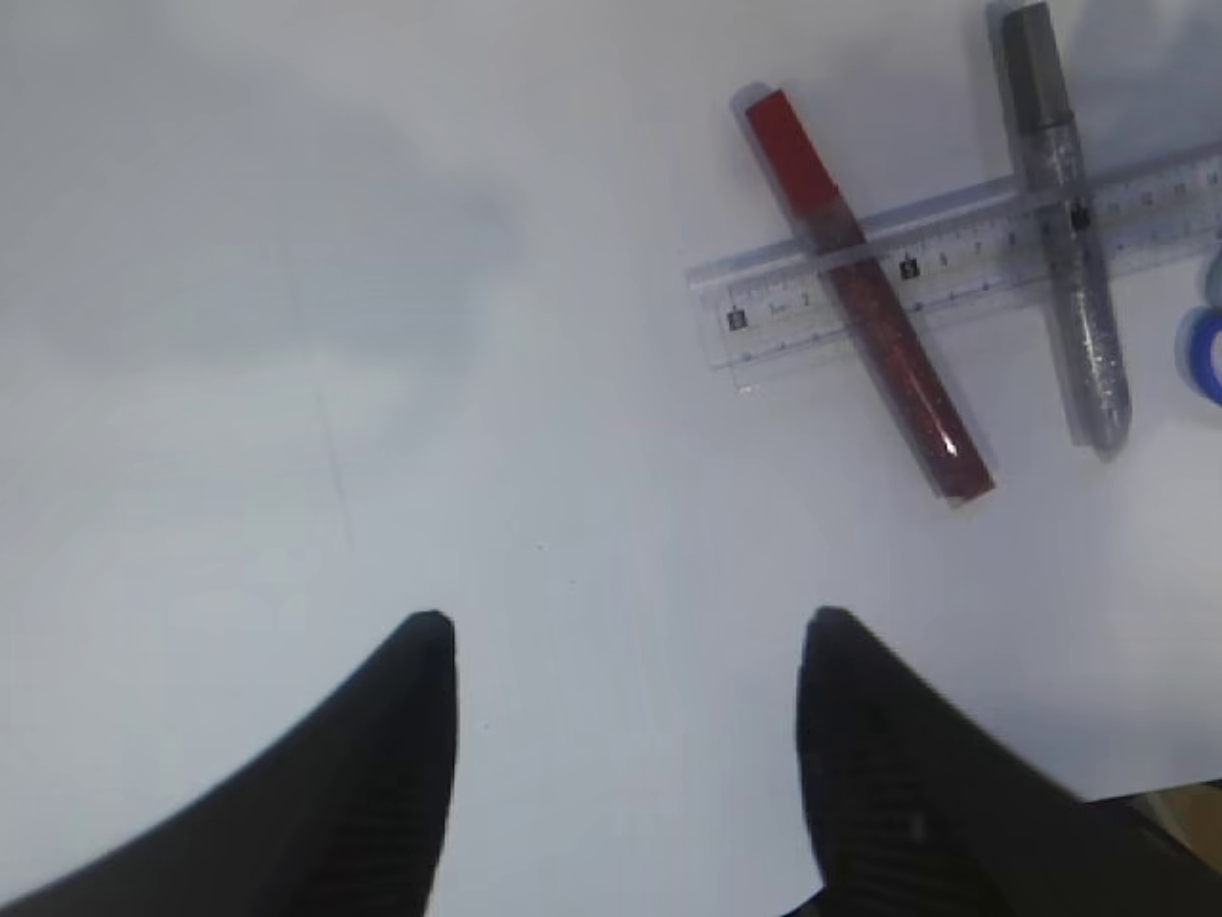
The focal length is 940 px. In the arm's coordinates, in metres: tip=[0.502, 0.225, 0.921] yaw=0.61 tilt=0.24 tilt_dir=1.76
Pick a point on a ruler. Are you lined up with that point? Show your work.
Ruler: pixel (961, 253)
Where the gripper would land: (571, 458)
Error right in the image ≈ 0.111 m
Error up in the image ≈ 0.059 m
Image right, in the arm's axes = (cos(yaw), sin(yaw)) = (cos(0.61), sin(0.61)) = (0.820, 0.573)
Image up, in the arm's axes = (-sin(yaw), cos(yaw)) = (-0.573, 0.820)
Move = error right × image right + error up × image up = 0.111 × (0.820, 0.573) + 0.059 × (-0.573, 0.820) = (0.057, 0.112) m
Goal = tip + move = (0.502, 0.225) + (0.057, 0.112) = (0.559, 0.337) m
Distance to move = √(0.057² + 0.112²) = 0.126 m
Lined up (within 0.02 m)? 0.126 ≥ 0.02, so no
